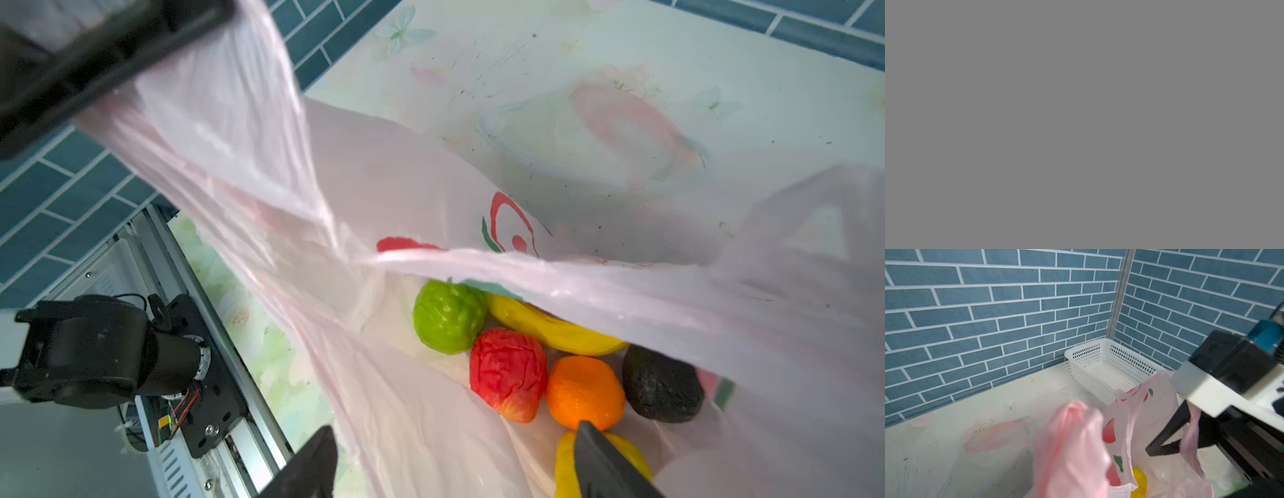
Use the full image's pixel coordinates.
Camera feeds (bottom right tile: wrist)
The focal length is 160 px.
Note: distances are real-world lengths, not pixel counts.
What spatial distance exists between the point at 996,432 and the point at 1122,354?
561mm

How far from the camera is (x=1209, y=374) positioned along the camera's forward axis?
0.11 metres

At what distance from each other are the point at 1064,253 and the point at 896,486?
73.3 centimetres

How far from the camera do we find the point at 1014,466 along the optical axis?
1.203 feet

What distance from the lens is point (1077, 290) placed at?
2.179 feet

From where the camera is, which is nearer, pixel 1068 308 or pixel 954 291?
pixel 954 291

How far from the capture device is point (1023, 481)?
34.4 centimetres

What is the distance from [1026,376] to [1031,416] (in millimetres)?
207

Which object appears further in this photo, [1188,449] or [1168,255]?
[1168,255]

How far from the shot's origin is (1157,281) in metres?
0.70

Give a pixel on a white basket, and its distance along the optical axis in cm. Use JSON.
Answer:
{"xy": [1103, 371], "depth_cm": 72.5}

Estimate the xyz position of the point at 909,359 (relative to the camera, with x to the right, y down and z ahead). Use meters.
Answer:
(-0.457, -0.035, 0.402)

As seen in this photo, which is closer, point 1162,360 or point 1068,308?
point 1068,308

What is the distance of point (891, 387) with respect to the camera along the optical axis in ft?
1.32

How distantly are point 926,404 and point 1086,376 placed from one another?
511 mm

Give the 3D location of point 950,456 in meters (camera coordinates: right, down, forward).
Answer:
(-0.337, 0.193, 0.373)

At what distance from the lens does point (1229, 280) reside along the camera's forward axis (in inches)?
21.66

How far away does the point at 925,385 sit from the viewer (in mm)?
450
